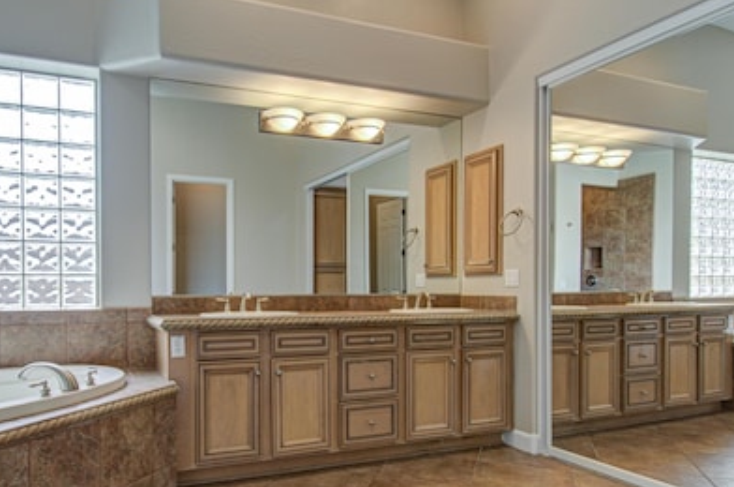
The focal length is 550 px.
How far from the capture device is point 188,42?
9.71 feet

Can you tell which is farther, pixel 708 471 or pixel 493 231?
pixel 493 231

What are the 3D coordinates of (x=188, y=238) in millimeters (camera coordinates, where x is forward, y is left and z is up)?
(3207, 1079, 26)

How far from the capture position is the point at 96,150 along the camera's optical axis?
305 cm

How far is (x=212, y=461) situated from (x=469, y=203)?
2.40 meters

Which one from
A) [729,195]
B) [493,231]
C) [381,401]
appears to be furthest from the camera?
[493,231]

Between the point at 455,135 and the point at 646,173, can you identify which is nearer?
the point at 646,173

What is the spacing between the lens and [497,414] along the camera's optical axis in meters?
3.54

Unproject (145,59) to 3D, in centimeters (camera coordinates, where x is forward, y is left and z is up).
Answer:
(294, 121, 99)

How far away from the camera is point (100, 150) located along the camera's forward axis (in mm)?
3004

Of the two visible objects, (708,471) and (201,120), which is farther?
(201,120)

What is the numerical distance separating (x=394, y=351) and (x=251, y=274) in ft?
3.26

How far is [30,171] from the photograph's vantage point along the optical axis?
2.95m

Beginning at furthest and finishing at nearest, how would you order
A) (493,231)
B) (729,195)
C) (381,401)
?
(493,231)
(381,401)
(729,195)

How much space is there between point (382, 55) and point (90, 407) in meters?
2.65

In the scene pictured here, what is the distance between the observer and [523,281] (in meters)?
3.58

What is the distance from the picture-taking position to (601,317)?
133 inches

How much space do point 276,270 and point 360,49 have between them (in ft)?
4.74

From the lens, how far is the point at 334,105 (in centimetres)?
373

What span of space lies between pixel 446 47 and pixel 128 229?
2324mm

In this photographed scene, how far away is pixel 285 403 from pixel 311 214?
1302mm

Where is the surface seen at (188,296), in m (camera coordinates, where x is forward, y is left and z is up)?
(3.18, 1.08, -0.32)

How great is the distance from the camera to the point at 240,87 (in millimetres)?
3357
